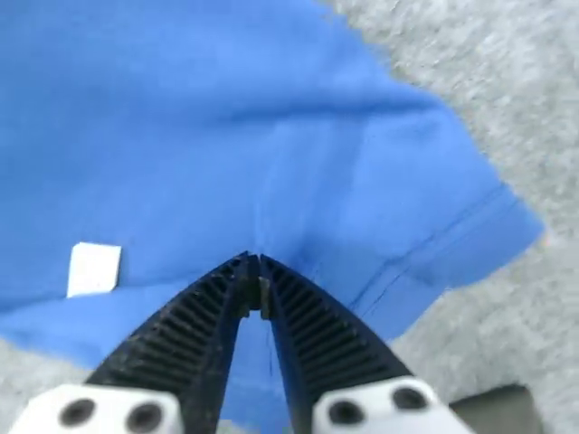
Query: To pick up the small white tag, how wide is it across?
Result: 20 millimeters
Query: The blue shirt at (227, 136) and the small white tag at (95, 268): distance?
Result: 72 millimeters
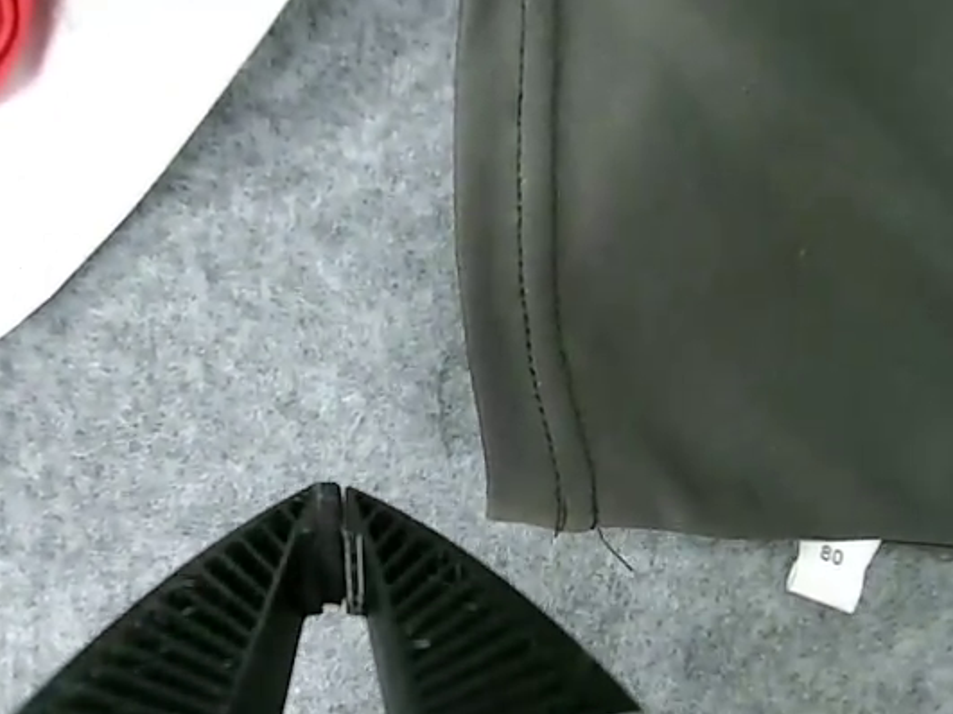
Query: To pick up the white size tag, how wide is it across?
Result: 14 millimeters
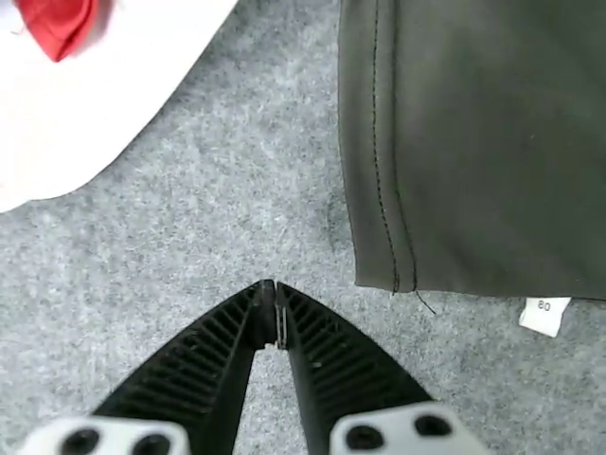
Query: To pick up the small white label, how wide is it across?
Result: 15 millimeters
